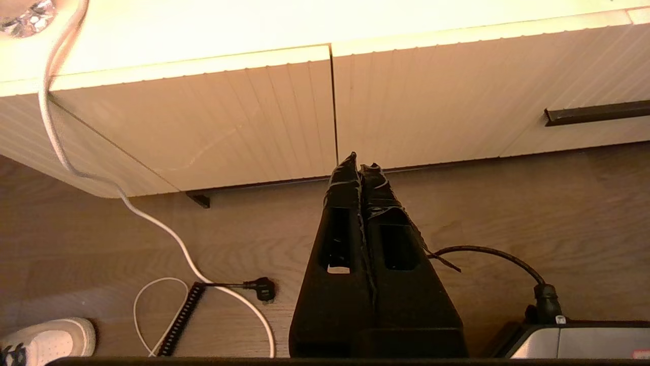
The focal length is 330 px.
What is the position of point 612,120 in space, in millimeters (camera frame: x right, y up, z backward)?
(454, 104, -513)

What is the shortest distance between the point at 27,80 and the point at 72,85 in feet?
0.166

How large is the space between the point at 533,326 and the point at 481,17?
0.467 meters

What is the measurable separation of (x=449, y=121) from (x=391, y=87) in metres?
0.135

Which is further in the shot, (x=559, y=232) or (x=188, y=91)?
(x=559, y=232)

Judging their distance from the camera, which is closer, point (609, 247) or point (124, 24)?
point (124, 24)

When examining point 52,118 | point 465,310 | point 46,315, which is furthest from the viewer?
point 46,315

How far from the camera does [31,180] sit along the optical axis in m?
0.974

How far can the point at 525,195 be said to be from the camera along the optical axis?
0.743 m

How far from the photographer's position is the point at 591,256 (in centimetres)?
68.2

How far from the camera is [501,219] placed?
2.401 feet

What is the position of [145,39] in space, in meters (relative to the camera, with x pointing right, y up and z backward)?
(-0.191, 0.156, -0.349)

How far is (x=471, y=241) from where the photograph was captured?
72.5 cm

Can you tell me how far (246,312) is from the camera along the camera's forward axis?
774 millimetres

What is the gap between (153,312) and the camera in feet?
2.636

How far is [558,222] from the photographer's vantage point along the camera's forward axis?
28.14 inches

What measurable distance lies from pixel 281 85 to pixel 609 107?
1.508 ft
